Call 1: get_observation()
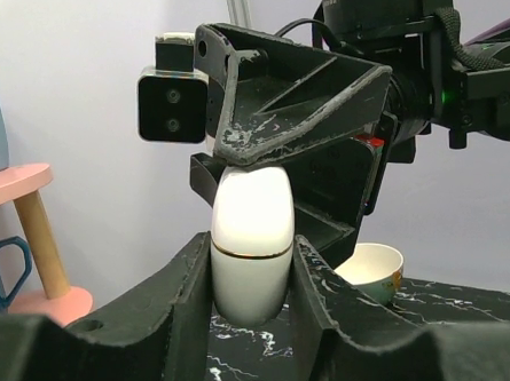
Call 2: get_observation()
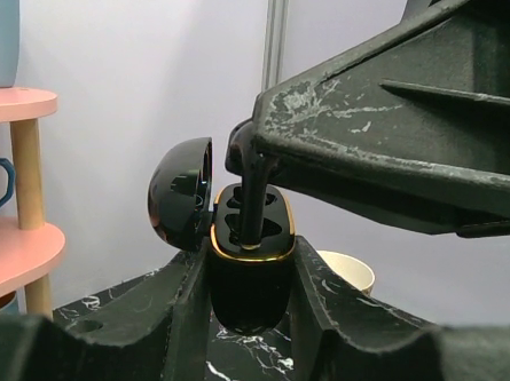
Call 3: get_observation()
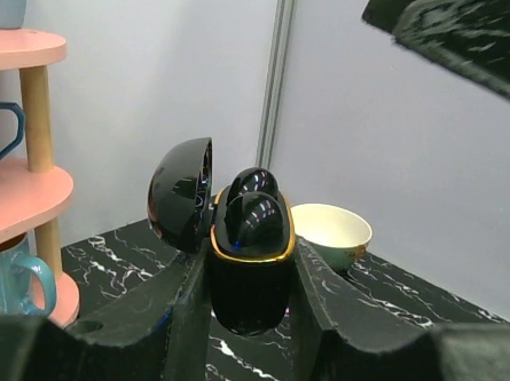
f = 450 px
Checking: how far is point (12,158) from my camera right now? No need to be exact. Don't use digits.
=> Fifty-eight centimetres
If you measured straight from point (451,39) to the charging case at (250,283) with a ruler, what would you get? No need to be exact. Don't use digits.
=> Nine centimetres
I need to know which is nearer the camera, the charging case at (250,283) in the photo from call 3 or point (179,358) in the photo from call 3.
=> Point (179,358) in the photo from call 3
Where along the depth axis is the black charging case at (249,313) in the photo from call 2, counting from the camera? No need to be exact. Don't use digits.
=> Twelve centimetres
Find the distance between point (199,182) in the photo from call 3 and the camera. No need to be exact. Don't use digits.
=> Eleven centimetres
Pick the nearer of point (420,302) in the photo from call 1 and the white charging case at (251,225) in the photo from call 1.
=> The white charging case at (251,225) in the photo from call 1
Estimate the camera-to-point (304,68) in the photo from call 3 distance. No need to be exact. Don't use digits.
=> Ninety-four centimetres
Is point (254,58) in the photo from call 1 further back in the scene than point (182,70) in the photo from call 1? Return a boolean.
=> False
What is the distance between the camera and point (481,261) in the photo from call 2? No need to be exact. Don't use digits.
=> Seventy-six centimetres
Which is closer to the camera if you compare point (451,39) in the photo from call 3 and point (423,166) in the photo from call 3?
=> Point (451,39) in the photo from call 3
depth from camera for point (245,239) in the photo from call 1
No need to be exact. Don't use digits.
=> Eleven centimetres
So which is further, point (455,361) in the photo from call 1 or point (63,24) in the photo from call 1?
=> Point (63,24) in the photo from call 1
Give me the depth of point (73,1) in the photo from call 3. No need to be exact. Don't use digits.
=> Sixty-one centimetres
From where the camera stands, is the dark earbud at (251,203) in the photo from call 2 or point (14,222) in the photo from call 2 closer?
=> The dark earbud at (251,203) in the photo from call 2
